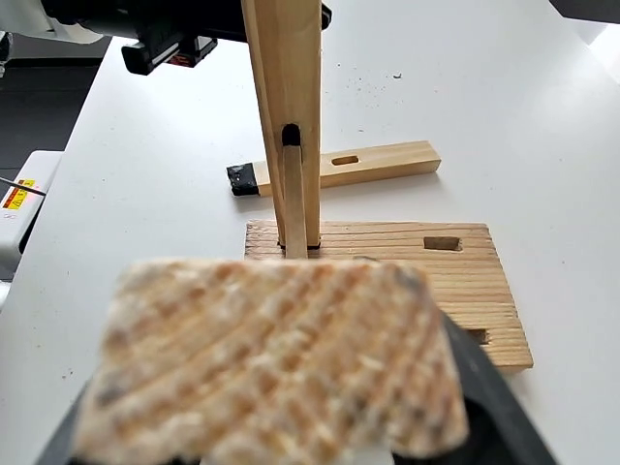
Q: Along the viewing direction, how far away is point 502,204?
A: Around 12.9 in
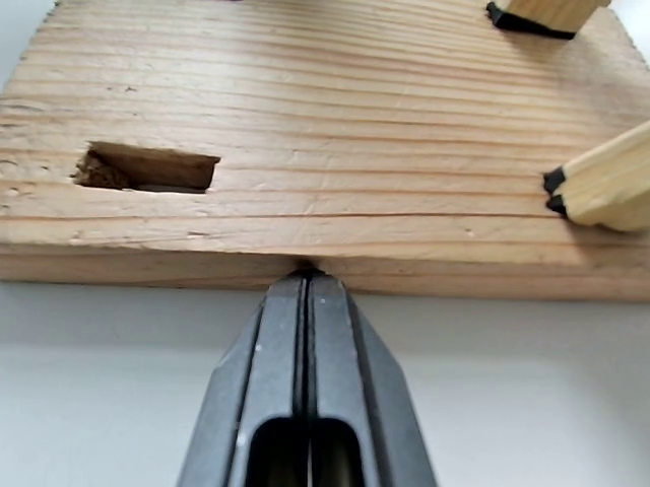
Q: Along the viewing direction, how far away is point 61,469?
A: Around 3.2 in
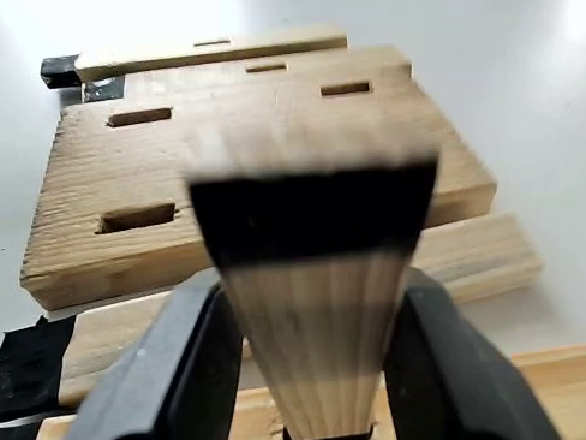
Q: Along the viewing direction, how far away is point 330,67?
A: Around 10.6 in
